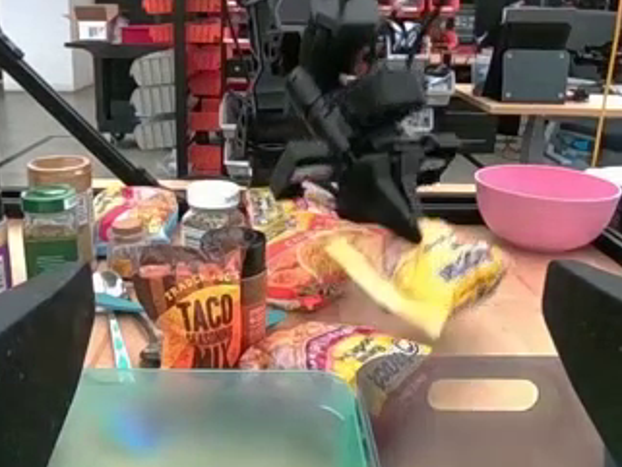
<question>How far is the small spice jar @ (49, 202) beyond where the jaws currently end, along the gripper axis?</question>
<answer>0.367 m</answer>
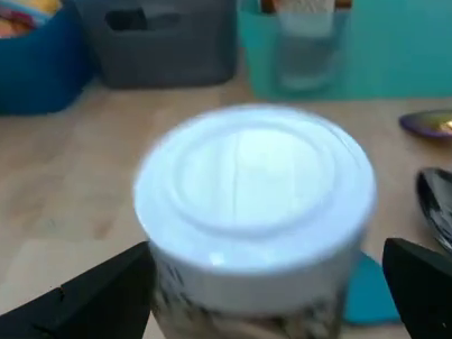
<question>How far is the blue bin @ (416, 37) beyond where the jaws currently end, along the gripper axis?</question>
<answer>0.157 m</answer>
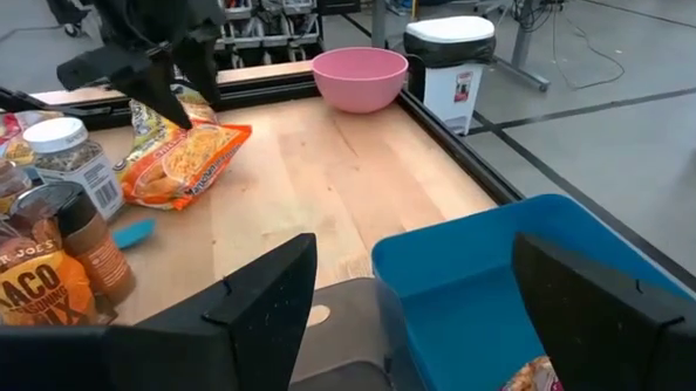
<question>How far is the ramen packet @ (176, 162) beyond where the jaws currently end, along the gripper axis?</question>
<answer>0.299 m</answer>
